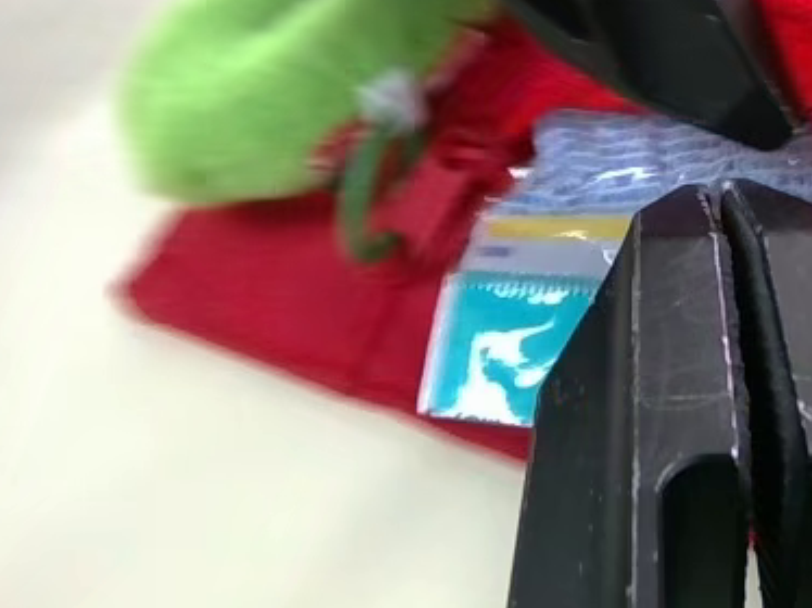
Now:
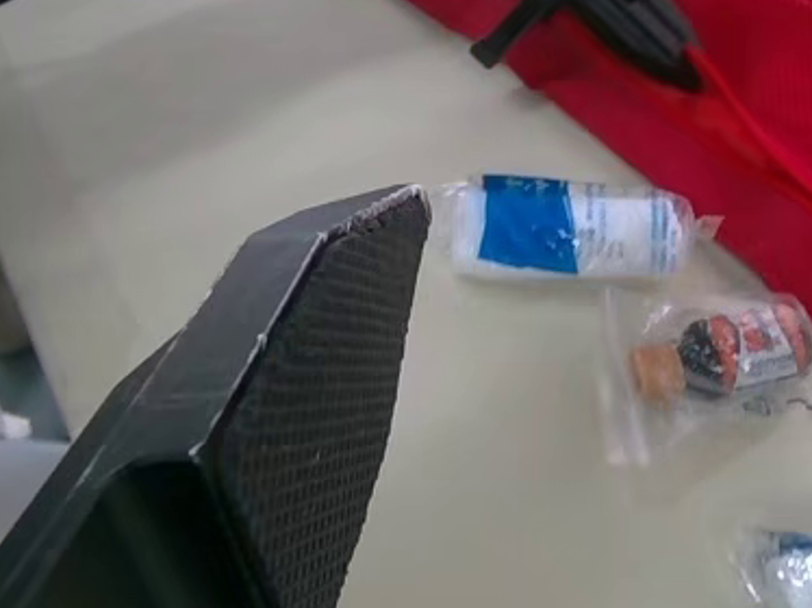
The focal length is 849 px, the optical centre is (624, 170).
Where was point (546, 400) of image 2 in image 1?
out of view
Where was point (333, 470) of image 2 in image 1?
on the gripper
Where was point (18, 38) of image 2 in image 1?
out of view
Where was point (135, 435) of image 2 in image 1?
on the gripper
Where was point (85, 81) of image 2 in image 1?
out of view
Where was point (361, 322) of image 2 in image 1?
on the gripper
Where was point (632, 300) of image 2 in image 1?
out of view
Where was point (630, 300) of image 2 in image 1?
out of view
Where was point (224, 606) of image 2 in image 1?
on the gripper
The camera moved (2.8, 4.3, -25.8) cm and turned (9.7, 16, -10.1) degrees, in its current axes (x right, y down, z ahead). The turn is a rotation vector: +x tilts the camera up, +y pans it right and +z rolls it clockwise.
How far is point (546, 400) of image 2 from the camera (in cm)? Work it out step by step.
In image 1: out of view, so can't triangulate
Depth by eye ≈ 28.8 cm
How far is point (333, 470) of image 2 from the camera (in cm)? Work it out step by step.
In image 1: it moves with the camera, so can't triangulate
Depth by eye ≈ 7.3 cm
